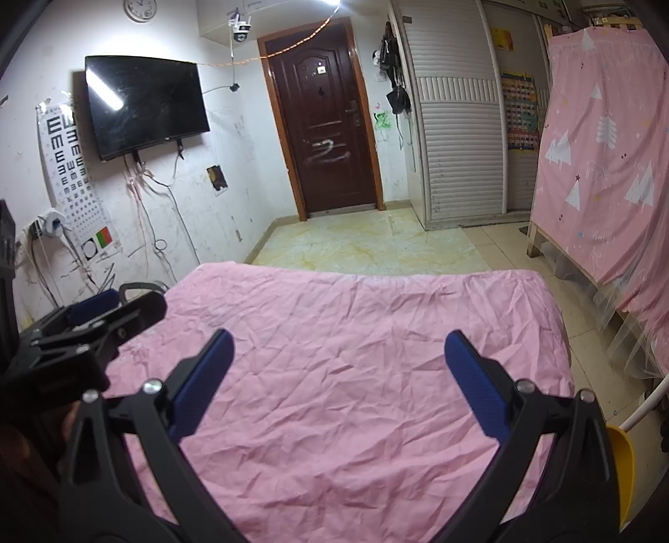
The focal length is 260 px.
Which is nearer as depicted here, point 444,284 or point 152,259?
point 444,284

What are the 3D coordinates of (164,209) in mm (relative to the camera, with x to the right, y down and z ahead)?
(-950, -293, 1148)

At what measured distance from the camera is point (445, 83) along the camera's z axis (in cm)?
141.0

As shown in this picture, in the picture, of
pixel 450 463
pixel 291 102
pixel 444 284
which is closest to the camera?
pixel 450 463

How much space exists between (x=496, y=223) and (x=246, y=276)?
7.207 ft

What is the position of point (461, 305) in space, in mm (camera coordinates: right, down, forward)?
(131, 45, 252)

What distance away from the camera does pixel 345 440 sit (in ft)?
0.53

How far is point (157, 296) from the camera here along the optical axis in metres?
0.13

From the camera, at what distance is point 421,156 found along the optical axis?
1744 millimetres

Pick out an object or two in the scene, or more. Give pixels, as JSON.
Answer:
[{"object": "eye chart", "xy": [71, 167]}]

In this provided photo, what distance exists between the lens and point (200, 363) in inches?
3.09

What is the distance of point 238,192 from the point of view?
6.645 ft

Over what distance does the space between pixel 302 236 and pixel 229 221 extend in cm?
75.9

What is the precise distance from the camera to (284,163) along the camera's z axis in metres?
2.44

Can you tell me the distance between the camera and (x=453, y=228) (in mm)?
2002

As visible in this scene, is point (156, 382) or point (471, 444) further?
point (471, 444)

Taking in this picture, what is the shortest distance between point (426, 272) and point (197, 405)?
163.0 centimetres

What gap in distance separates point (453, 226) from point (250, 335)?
6.785ft
